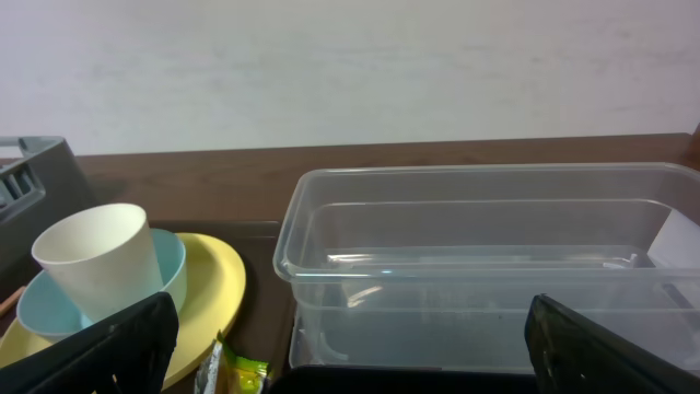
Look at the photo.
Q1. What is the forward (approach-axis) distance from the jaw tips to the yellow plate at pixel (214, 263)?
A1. That'd be 0.217 m.

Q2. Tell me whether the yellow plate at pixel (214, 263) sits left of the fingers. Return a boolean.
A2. True

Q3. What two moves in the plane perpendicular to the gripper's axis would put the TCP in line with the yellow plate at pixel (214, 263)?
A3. Move the gripper 0.131 m left and 0.134 m down.

